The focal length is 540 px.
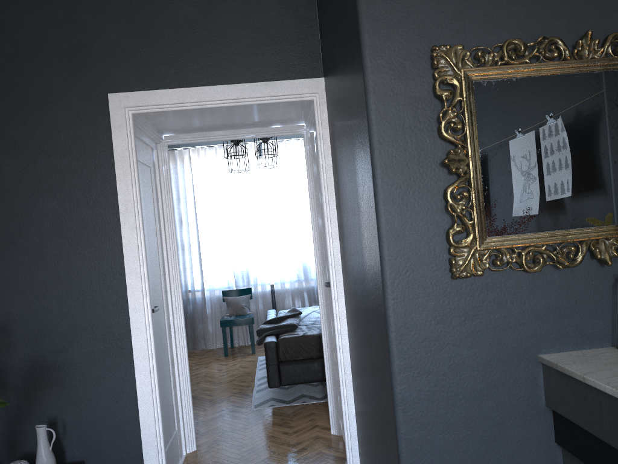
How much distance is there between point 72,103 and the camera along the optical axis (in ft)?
9.23

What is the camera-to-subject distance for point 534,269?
69.8 inches

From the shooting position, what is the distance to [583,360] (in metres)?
1.69

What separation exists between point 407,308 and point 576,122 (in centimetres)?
84

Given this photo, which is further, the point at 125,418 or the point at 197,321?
the point at 197,321

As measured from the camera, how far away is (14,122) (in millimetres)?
2795

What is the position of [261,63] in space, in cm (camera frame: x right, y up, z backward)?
(-25, 95, -288)

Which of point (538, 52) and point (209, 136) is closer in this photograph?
point (538, 52)

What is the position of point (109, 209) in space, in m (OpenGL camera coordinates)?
(-1.05, 0.16, -2.83)

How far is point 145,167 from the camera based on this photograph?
11.2ft

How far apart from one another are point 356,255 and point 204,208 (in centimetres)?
531

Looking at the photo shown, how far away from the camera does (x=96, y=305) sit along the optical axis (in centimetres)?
283

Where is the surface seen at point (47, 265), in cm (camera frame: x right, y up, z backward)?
(-137, -13, -281)

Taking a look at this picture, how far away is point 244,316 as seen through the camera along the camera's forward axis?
694cm

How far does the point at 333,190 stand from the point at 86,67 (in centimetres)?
145

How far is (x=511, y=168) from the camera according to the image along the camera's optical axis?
178 centimetres

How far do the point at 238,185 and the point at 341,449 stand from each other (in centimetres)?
451

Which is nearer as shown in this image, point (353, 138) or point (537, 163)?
point (537, 163)

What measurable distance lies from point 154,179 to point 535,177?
2555 mm

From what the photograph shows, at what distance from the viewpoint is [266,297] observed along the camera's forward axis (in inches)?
291

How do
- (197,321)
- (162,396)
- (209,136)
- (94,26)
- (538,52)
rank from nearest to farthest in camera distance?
(538,52) → (94,26) → (162,396) → (209,136) → (197,321)

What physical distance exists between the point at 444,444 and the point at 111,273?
6.21 feet

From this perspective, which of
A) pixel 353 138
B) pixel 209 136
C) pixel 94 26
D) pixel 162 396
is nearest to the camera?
pixel 353 138
